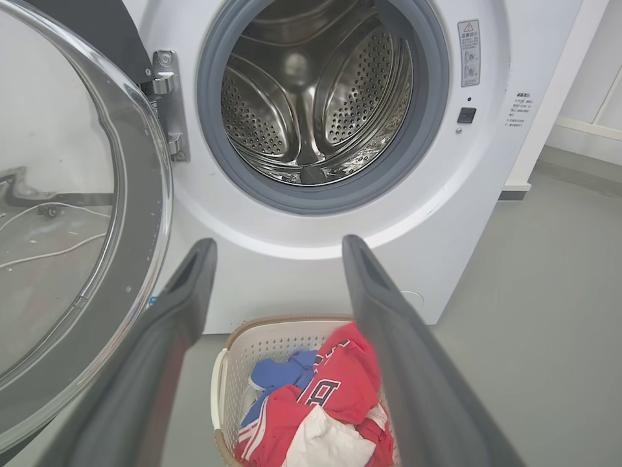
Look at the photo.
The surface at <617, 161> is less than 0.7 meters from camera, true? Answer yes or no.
No
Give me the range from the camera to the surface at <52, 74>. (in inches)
8.9 inches
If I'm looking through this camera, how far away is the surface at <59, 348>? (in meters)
0.281 meters
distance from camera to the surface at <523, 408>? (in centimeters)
61.4 centimeters
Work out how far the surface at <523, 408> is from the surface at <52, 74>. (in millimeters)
847 millimeters
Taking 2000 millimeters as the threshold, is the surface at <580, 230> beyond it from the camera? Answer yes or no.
No
